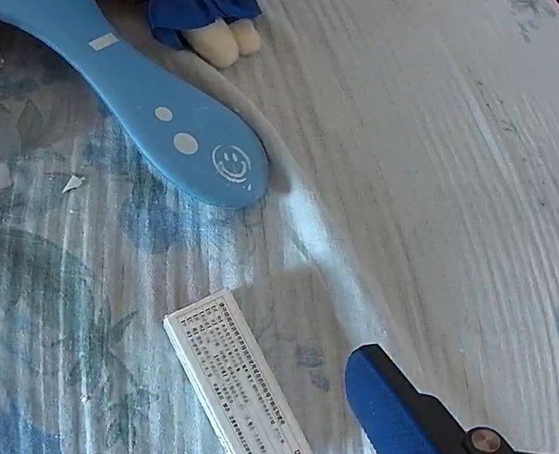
the point at (132, 10) or the point at (488, 95) nearer to camera
Reply in plain English.
Answer: The point at (132, 10), I think.
What depth does the camera see the point at (319, 320) at? Roughly is fine. Reply in plain English.
Answer: About 186mm from the camera.
Please estimate how far the point at (293, 214) lies from the point at (36, 319). Roughly is fine. Reply in plain English.
Answer: Straight line: 118mm.
